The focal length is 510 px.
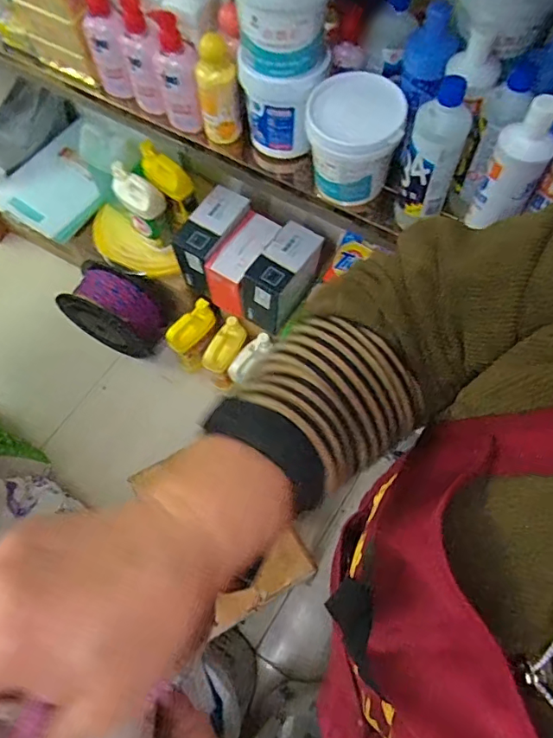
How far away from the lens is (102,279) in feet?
4.291

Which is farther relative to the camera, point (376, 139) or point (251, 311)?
point (251, 311)

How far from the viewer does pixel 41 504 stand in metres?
1.165

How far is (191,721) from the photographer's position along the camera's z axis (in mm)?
316

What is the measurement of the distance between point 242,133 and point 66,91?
0.390 meters

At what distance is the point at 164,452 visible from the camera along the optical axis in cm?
151.2

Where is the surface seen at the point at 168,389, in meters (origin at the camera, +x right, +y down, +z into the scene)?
(-0.317, 0.061, 1.485)

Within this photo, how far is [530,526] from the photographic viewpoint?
215 millimetres

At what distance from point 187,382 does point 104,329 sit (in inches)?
10.70

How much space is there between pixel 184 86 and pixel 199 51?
51 millimetres

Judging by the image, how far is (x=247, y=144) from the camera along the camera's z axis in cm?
78.8

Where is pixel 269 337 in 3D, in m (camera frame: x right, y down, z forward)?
(-0.019, -0.079, 1.293)

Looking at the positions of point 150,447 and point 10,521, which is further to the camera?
point 150,447

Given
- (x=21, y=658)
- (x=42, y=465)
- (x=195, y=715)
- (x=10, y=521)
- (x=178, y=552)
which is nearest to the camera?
(x=21, y=658)

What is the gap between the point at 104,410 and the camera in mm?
1488

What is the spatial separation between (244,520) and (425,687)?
0.115 m

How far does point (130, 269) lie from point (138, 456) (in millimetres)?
551

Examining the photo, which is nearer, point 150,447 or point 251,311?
point 251,311

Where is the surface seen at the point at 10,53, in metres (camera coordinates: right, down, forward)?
(-0.485, -0.575, 0.931)

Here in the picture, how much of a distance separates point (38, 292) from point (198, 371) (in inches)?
40.20

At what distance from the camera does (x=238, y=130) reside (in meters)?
0.773

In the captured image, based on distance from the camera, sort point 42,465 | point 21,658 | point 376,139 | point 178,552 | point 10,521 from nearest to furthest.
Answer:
point 21,658, point 178,552, point 376,139, point 10,521, point 42,465

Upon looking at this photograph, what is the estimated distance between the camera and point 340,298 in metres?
0.308
